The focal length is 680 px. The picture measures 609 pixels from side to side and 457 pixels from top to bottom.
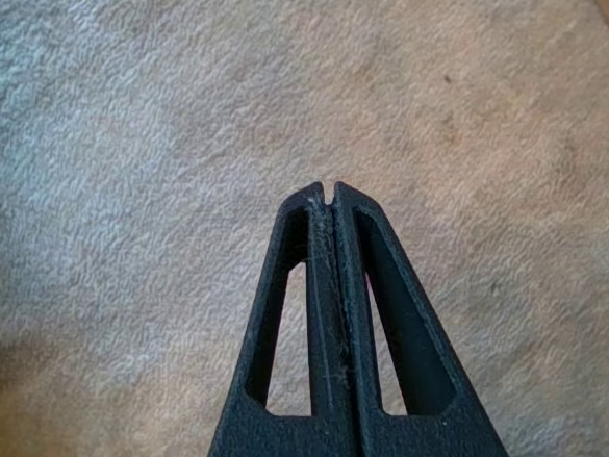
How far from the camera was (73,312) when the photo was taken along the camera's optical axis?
61.7 centimetres

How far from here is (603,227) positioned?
645mm

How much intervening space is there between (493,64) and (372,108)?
0.117 m

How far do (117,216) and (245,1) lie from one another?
8.83 inches

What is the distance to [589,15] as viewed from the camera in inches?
25.00

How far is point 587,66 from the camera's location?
637 millimetres

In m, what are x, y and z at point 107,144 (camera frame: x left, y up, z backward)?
(0.179, 0.075, -0.612)

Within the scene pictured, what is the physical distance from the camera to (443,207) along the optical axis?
2.082ft

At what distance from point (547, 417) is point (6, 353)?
0.509m

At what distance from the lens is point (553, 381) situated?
65.1 cm

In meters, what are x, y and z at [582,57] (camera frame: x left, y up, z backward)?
(-0.250, 0.154, -0.636)

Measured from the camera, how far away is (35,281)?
0.614m

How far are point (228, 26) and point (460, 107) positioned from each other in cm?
22.1

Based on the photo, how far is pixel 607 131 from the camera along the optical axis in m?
0.640

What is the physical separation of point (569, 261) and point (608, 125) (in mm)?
129

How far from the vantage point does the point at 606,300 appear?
2.129 ft

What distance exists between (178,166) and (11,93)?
0.534ft

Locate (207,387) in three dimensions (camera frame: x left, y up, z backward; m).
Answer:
(0.091, -0.149, -0.632)
